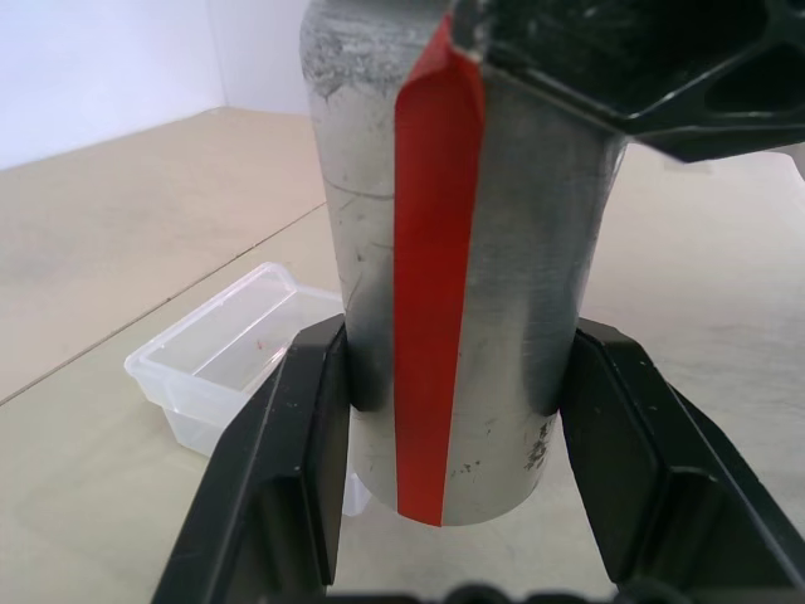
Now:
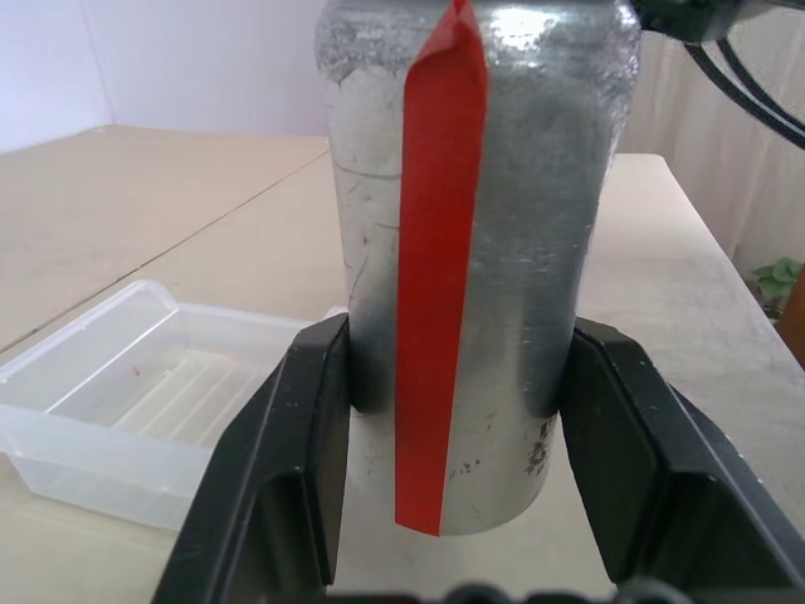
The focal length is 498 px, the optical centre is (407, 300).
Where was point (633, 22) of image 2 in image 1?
moved
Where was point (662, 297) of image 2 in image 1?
[778, 313]
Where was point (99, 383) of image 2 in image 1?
[230, 353]
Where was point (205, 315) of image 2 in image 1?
[321, 298]
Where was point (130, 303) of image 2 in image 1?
[258, 284]
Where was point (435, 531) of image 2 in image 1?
moved
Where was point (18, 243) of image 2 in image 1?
[151, 217]
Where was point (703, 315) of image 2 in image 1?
out of view
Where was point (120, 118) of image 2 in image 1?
[232, 100]
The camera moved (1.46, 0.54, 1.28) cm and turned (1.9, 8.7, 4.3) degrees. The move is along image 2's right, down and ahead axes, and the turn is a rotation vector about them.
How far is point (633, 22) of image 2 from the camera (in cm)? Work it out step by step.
Match in image 1: it moved, so can't triangulate
Estimated depth ≈ 6.5 cm
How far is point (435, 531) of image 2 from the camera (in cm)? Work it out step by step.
Match in image 1: it moved, so can't triangulate
Estimated depth ≈ 9.5 cm
